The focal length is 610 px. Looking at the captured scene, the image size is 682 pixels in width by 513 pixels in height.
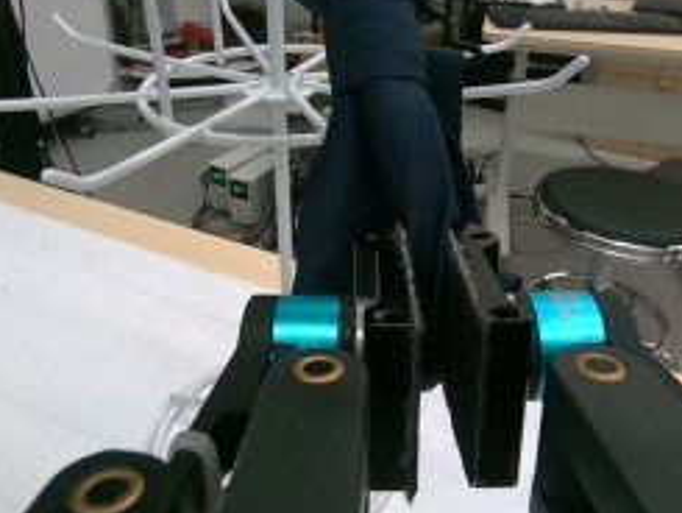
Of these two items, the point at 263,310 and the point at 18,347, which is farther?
the point at 18,347

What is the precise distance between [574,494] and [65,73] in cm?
246.6

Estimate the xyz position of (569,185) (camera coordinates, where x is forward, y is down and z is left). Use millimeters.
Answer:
(1097, -131, -420)

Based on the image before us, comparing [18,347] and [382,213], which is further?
[18,347]

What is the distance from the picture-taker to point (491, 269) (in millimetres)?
101

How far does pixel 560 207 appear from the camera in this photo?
3.393 ft

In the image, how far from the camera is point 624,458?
0.056m

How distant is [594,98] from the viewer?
1.608 meters

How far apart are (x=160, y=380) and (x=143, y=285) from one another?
10.4 cm

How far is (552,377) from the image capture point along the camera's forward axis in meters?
0.071

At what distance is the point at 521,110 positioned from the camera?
5.532 ft

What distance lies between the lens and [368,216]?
0.110 meters

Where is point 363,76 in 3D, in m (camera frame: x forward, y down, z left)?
(0.098, -0.029, -0.004)

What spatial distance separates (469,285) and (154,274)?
40.6 cm

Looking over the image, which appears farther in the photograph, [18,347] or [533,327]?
[18,347]

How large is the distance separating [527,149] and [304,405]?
2145 mm

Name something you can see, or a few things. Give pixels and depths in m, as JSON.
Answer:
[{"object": "dark cloth", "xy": [377, 138], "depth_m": 0.099}]

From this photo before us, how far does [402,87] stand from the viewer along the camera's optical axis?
3.87 inches
